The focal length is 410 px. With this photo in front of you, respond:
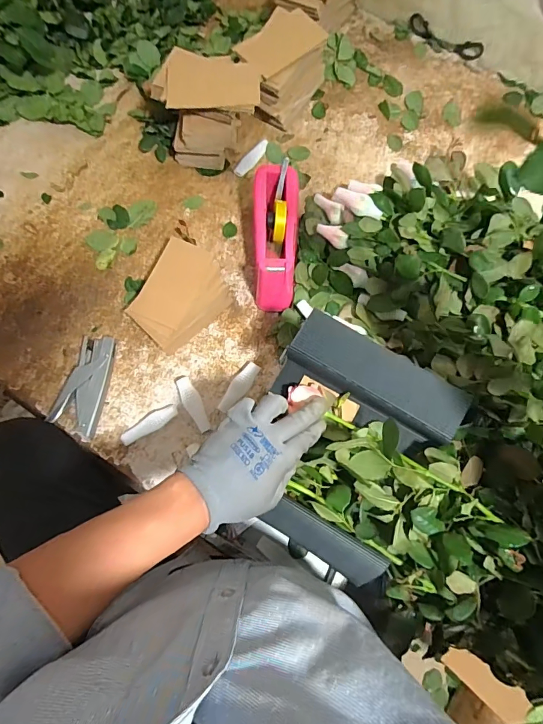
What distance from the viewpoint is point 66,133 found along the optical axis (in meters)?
0.759

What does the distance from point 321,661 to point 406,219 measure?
0.585m

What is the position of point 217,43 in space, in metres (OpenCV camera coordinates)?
(-0.107, -0.632, 0.824)

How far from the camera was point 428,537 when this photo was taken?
42.4 cm

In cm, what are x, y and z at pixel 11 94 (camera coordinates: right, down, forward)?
(-47.6, -48.9, 76.5)

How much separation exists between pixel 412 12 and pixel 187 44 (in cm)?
44.6

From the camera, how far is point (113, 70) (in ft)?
2.633

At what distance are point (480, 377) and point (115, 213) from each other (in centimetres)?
64.0

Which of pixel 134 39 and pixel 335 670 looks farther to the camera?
pixel 134 39

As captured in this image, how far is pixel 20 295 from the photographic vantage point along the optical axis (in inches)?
26.68

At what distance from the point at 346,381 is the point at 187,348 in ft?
0.957

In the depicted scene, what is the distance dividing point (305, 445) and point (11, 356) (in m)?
0.501

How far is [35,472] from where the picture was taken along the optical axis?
1.867 feet

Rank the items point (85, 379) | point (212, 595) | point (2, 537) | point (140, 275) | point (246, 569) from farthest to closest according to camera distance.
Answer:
point (140, 275), point (85, 379), point (2, 537), point (246, 569), point (212, 595)

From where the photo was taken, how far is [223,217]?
0.723 metres

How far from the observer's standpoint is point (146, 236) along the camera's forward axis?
70.7cm

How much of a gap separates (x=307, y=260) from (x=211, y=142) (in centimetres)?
25.8

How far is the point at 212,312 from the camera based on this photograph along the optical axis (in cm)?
66.6

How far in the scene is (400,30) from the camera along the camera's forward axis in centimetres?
83.9

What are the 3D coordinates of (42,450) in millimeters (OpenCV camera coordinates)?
(-323, 125, 579)

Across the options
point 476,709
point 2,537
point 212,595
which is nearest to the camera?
point 212,595

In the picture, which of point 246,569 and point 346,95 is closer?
point 246,569

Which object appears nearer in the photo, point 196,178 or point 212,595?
point 212,595
